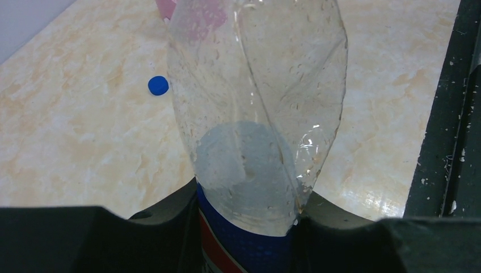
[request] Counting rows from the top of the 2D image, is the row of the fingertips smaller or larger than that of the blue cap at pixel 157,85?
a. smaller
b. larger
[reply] b
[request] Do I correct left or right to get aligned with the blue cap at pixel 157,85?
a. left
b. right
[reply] a
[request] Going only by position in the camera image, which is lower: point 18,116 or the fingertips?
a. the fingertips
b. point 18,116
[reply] a
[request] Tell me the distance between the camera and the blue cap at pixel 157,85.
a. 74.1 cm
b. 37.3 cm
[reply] b
